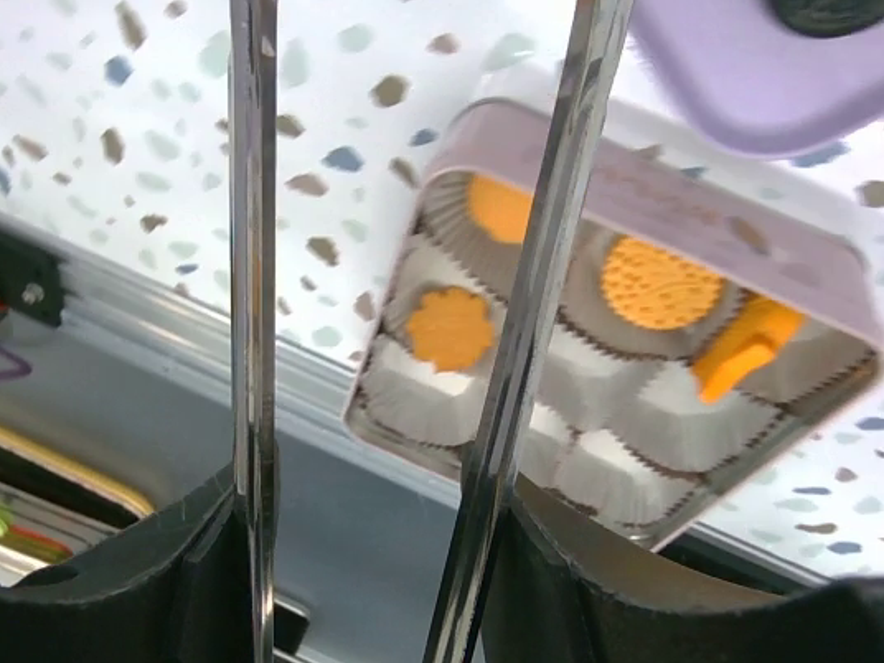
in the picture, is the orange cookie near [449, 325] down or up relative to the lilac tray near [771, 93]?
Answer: Down.
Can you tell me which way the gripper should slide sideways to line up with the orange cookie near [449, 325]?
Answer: Right.
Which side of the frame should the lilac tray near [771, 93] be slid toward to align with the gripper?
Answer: Left.
